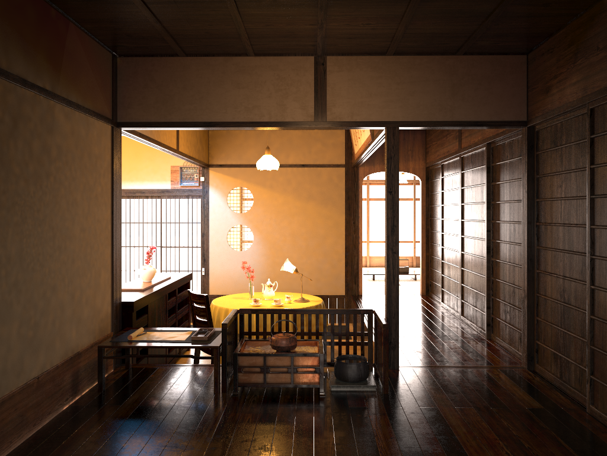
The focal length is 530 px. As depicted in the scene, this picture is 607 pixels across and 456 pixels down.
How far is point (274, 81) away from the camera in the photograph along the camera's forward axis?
14.4 ft

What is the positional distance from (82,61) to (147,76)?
2.29ft

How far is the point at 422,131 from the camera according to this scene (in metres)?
8.23

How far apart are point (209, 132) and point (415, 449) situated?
6.35 metres

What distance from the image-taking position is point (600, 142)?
3.29 meters

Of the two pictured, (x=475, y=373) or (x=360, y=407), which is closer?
(x=360, y=407)

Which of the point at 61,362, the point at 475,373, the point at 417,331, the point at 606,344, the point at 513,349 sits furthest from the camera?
the point at 417,331

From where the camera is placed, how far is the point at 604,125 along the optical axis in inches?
127

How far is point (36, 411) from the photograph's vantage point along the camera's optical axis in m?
3.12

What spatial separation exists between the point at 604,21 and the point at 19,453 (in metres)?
4.18

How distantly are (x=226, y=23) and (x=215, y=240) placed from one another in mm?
5029

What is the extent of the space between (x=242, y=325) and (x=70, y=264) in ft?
4.73

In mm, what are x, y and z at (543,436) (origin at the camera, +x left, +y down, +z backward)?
(-1392, 1292, -3044)

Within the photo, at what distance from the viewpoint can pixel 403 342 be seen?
522 centimetres

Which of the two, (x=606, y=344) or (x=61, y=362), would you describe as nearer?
(x=606, y=344)

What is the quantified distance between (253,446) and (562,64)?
3.27m

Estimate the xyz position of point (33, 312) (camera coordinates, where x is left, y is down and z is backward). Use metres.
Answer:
(1.60, 0.59, -3.11)

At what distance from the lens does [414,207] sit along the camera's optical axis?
488 inches

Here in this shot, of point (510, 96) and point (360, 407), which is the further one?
point (510, 96)

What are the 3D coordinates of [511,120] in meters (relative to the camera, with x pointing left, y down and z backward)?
(-1.72, -0.76, -4.34)

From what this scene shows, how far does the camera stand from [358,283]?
824cm

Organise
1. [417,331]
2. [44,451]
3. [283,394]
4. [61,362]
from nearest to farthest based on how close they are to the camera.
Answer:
1. [44,451]
2. [61,362]
3. [283,394]
4. [417,331]

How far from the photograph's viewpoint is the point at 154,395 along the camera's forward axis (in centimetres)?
371
